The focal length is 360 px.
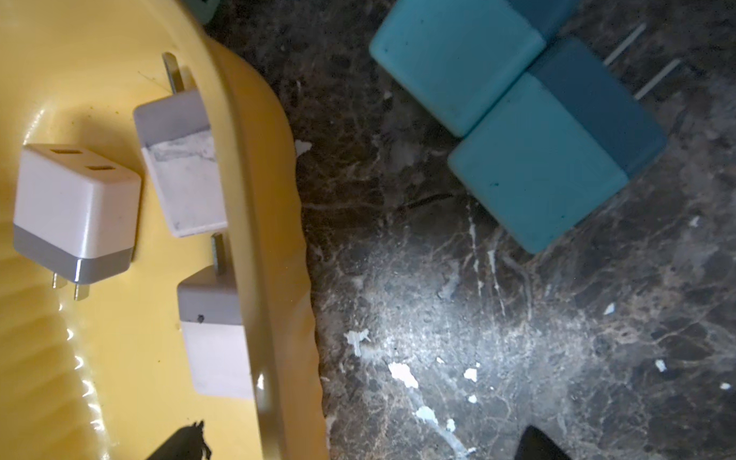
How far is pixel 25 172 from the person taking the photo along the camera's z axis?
141mm

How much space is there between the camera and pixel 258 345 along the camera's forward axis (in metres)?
0.09

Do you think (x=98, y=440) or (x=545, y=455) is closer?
(x=545, y=455)

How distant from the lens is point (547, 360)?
0.14 m

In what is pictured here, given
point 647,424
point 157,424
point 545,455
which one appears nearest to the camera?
point 545,455

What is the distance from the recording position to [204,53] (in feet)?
0.26

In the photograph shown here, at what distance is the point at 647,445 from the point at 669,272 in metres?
0.07

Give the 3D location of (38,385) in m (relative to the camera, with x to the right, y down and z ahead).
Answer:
(-0.169, 0.074, 0.178)

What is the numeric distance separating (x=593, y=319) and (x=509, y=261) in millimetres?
37

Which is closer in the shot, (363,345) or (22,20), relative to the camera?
(22,20)

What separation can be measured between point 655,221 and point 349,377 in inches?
5.13

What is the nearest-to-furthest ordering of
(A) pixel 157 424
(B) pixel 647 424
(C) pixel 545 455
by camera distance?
(C) pixel 545 455 < (B) pixel 647 424 < (A) pixel 157 424

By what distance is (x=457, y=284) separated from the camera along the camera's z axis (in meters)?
0.14

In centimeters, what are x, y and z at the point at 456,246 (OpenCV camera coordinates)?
(3.4, 0.6, 14.2)

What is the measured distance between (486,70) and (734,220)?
97mm

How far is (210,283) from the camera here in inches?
5.38

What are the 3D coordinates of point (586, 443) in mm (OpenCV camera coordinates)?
(88, 81, 148)

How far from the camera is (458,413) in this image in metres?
0.16

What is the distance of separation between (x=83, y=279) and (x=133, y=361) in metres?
0.06

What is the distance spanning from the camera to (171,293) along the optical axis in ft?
0.56

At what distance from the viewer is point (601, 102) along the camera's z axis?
10.1 centimetres

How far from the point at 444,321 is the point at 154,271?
13.6 centimetres

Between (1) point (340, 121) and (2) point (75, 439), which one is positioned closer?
(1) point (340, 121)
